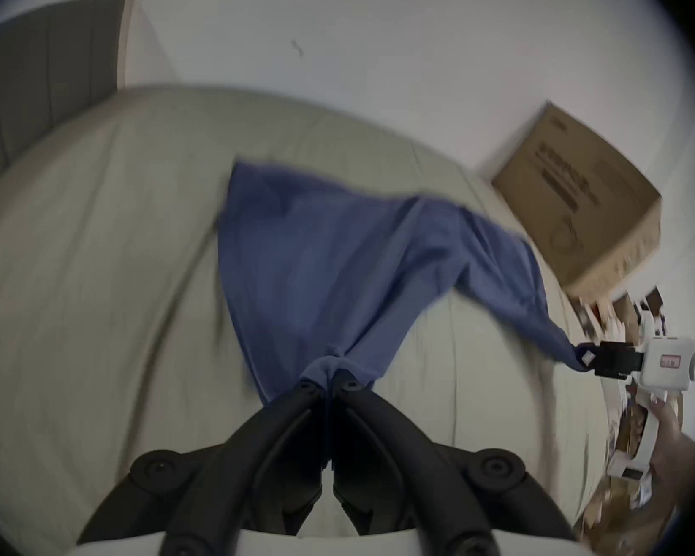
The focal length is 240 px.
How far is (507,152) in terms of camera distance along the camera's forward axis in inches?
31.51

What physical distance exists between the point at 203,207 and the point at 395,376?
233 millimetres

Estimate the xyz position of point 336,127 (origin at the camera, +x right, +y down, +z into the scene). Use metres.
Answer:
(-0.017, -0.321, 0.446)

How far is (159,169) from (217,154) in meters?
0.078

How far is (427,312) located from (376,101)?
2.382ft

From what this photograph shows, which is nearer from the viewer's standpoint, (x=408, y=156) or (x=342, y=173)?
(x=342, y=173)

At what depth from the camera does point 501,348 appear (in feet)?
0.876

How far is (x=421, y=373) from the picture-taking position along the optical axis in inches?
8.13

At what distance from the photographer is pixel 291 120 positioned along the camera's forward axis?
38.5 cm

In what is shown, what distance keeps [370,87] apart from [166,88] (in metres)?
0.586

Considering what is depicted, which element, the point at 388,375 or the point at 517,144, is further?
the point at 517,144

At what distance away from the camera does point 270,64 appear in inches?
19.80

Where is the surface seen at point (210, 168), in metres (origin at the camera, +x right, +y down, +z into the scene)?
(-0.155, -0.125, 0.225)

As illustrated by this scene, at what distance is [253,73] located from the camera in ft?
1.689

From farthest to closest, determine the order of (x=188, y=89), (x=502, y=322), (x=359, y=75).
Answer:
(x=359, y=75) → (x=188, y=89) → (x=502, y=322)

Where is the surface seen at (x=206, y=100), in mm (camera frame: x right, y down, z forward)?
(-275, -360, 337)

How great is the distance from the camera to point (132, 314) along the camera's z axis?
0.385ft

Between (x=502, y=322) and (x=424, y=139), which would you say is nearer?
(x=502, y=322)

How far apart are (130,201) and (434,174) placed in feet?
1.868

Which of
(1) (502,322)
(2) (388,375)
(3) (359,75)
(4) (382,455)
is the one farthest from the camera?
(3) (359,75)

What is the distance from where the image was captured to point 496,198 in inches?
27.96

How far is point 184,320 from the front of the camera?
13.9cm

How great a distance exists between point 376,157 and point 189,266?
1.281 ft
